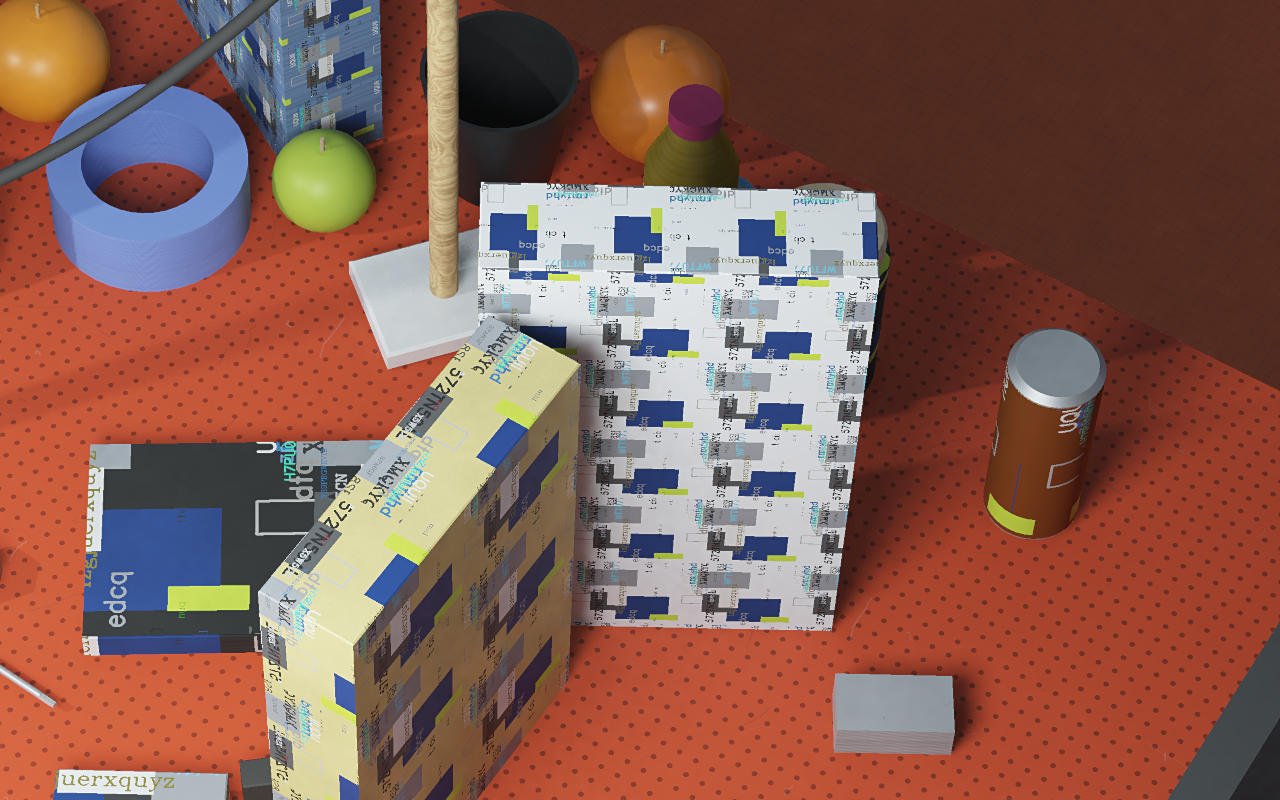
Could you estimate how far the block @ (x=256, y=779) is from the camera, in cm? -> 216 centimeters.
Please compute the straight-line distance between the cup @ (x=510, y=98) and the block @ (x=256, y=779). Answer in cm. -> 48 centimeters.
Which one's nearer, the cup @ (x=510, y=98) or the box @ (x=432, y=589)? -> The box.
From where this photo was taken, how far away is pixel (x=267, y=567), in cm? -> 224 centimeters.
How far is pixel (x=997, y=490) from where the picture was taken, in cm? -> 226 centimeters.
